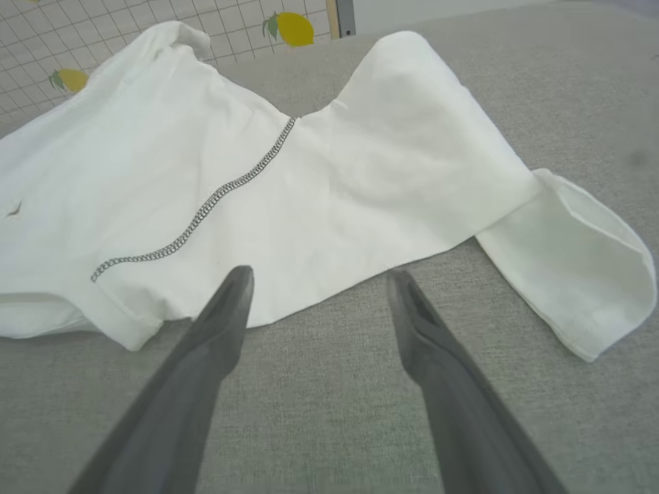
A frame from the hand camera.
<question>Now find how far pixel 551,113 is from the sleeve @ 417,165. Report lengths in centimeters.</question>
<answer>12.2 cm</answer>
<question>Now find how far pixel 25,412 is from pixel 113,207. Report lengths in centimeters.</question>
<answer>13.7 cm</answer>
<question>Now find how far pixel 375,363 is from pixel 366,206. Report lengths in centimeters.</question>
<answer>9.2 cm</answer>
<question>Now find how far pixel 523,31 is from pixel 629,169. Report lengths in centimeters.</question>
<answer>19.4 cm</answer>
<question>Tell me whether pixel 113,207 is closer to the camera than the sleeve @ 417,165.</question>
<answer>nope</answer>
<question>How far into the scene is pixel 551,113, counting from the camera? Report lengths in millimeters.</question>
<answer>243 mm</answer>
